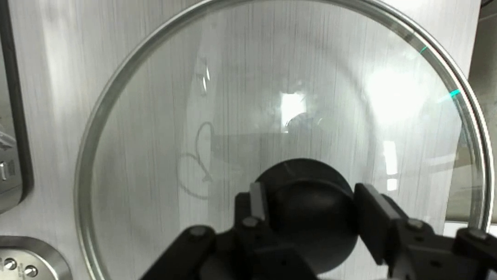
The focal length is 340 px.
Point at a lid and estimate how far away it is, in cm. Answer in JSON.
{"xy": [261, 83], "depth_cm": 31.6}
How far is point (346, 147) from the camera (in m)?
0.321
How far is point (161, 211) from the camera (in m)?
0.358
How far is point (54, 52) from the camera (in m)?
0.330
